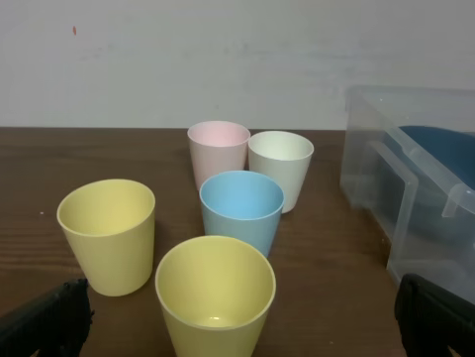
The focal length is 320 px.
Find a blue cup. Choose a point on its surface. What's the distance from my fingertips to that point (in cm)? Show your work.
Where the fingertips would meet: at (234, 293), depth ≈ 9.5 cm
Blue cup: at (241, 197), depth ≈ 32.2 cm
Ahead = object depth - fingertip depth = 32.2 - 9.5 = 22.7 cm
Right of the fingertips ≈ 0.5 cm
Down from the fingertips ≈ -1.5 cm
Total distance = sqrt(ahead^2 + right^2 + down^2) = sqrt(22.7^2 + 0.5^2 + (-1.5)^2) = 22.8 cm
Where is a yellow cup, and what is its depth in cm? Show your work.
Position in the image: (106, 213)
Opposite edges: (106, 180), (106, 295)
Size in the image = 295 - 180 = 115 px
Real size ≈ 9.9 cm
Distance from the camera = focal length * real size / size in the image = 320 * 9.9 / 115 = 27.5 cm
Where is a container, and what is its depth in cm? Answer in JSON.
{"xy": [470, 241], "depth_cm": 24.1}
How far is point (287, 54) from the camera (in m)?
0.537
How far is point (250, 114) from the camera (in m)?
0.591
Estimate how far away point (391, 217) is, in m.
0.357
